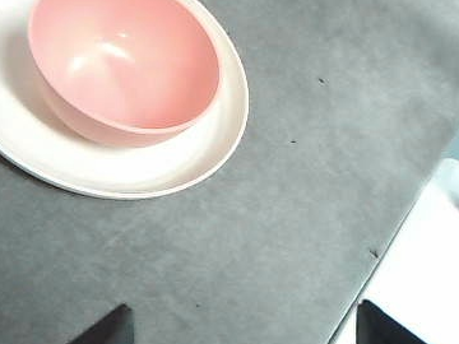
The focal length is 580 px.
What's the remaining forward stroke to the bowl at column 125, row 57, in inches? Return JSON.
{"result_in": 12.3}
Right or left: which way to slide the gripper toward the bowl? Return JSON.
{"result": "left"}
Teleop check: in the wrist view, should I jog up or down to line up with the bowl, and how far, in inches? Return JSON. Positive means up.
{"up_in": 0.3}
